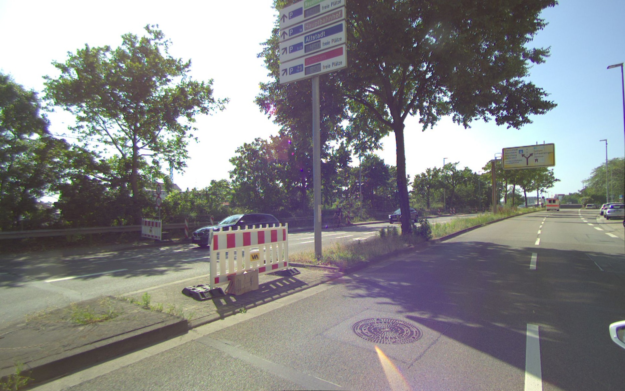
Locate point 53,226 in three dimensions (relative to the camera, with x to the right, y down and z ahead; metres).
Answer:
(-12.13, 1.26, 14.88)

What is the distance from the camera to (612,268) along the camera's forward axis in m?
7.50

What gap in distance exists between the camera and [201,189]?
2322 cm

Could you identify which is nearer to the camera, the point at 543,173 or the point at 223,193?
the point at 223,193

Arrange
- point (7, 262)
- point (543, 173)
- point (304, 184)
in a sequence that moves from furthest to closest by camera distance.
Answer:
1. point (543, 173)
2. point (304, 184)
3. point (7, 262)

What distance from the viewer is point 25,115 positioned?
1394 centimetres

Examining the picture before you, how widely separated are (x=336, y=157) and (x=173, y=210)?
49.2 ft

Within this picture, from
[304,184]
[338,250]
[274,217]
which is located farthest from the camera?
[304,184]

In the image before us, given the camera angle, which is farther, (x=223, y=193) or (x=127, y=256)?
(x=223, y=193)

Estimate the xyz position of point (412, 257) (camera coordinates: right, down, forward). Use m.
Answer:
(2.75, 1.62, 9.05)

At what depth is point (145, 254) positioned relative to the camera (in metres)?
11.3

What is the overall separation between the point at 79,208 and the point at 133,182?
3.51 m

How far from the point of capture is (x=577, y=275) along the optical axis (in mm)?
6763

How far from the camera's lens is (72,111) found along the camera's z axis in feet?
64.8

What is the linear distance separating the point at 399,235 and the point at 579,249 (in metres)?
5.81

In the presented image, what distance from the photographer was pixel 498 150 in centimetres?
3462

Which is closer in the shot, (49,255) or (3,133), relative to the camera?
(49,255)

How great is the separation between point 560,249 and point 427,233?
436 centimetres

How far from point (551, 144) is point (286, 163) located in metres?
26.6

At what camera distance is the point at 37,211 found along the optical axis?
14987mm

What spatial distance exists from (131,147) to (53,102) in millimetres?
4377

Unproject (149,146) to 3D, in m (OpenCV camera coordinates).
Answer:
(-10.75, -3.18, 20.82)

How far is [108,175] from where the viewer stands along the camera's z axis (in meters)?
18.7
